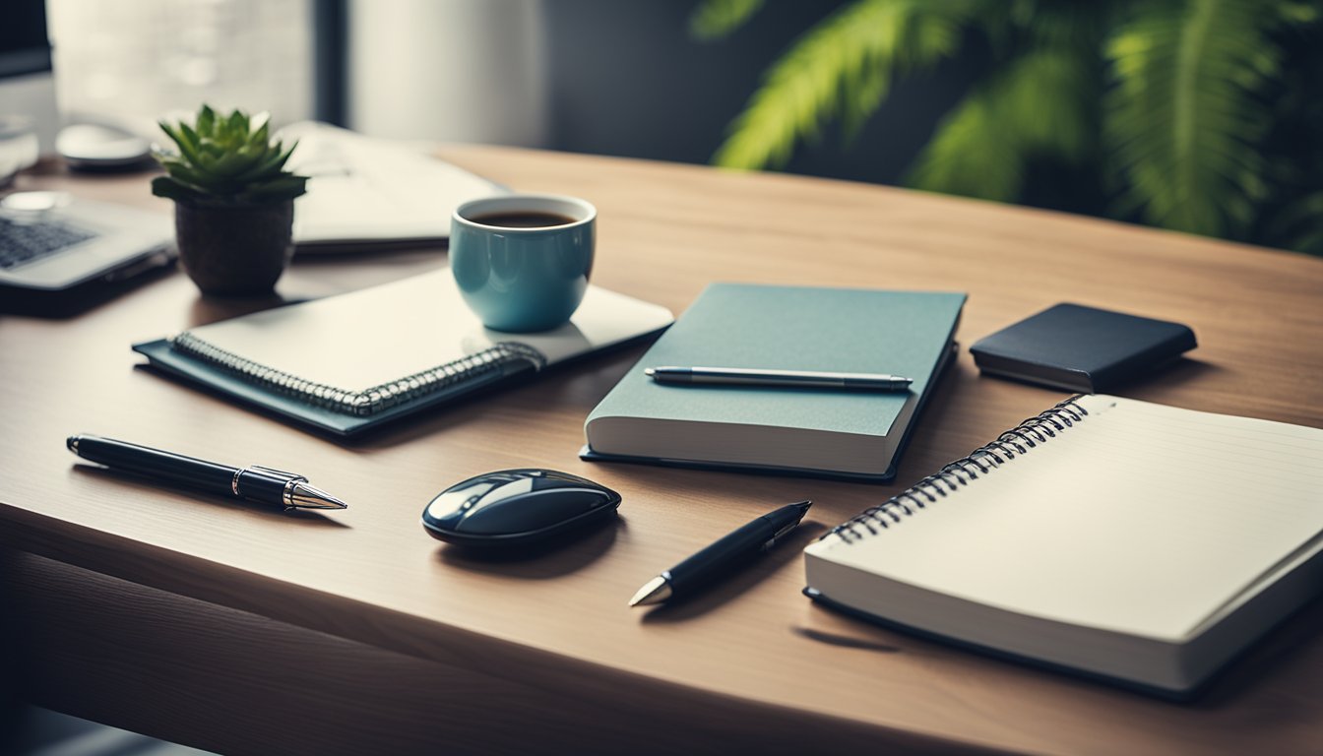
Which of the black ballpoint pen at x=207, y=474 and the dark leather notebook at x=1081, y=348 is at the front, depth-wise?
The black ballpoint pen

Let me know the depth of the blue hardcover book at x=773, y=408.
81.8 cm

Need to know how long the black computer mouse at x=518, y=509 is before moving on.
8.2 cm

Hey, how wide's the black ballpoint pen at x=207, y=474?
1.2 cm

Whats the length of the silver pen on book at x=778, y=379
12.8 cm

